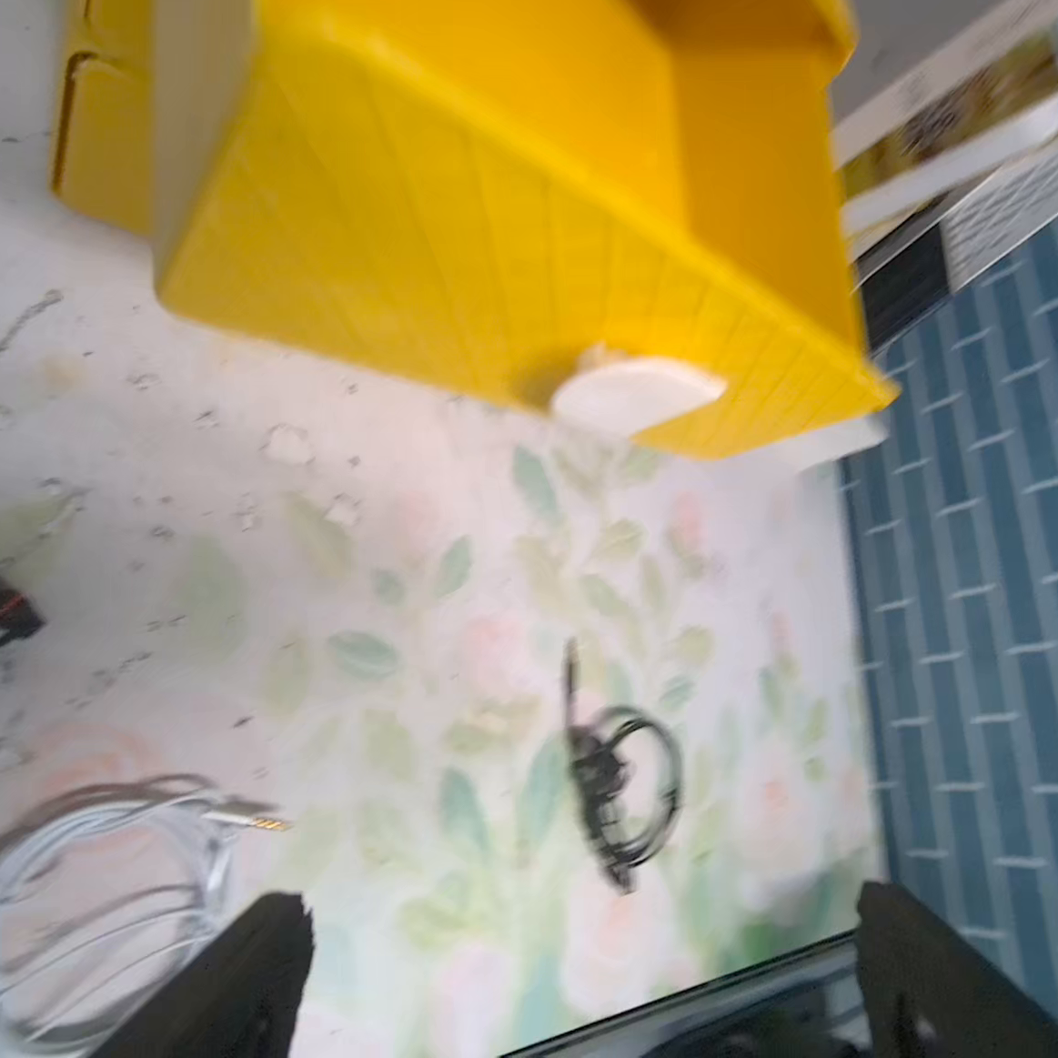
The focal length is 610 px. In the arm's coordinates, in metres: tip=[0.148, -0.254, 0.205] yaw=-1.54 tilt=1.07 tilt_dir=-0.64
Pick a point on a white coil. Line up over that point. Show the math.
White coil: at (94, 874)
Spot straight below the gripper: (173, 815)
Gap right in the image ≈ -0.019 m
Gap up in the image ≈ -0.015 m
Image right, in the arm's axes = (cos(yaw), sin(yaw)) = (cos(-1.54), sin(-1.54)) = (0.031, -1.000)
Image up, in the arm's axes = (-sin(yaw), cos(yaw)) = (1.000, 0.031)
Move = gap right × image right + gap up × image up = -0.019 × (0.031, -1.000) + (-0.015) × (1.000, 0.031) = (-0.016, 0.019) m
Goal = tip + move = (0.148, -0.254) + (-0.016, 0.019) = (0.132, -0.235) m
Length of the move = √((-0.016)² + 0.019²) = 0.025 m
Lined up before the move (within 0.02 m)? 0.025 ≥ 0.02, so no
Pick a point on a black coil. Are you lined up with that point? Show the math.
Black coil: at (618, 788)
Spot straight below the gripper: (173, 815)
Gap right in the image ≈ 0.230 m
Gap up in the image ≈ -0.002 m
Image right, in the arm's axes = (cos(yaw), sin(yaw)) = (cos(-1.54), sin(-1.54)) = (0.031, -1.000)
Image up, in the arm's axes = (-sin(yaw), cos(yaw)) = (1.000, 0.031)
Move = gap right × image right + gap up × image up = 0.230 × (0.031, -1.000) + (-0.002) × (1.000, 0.031) = (0.005, -0.230) m
Goal = tip + move = (0.148, -0.254) + (0.005, -0.230) = (0.153, -0.484) m
Length of the move = √(0.005² + (-0.230)²) = 0.230 m
Lined up (within 0.02 m)? 0.230 ≥ 0.02, so no
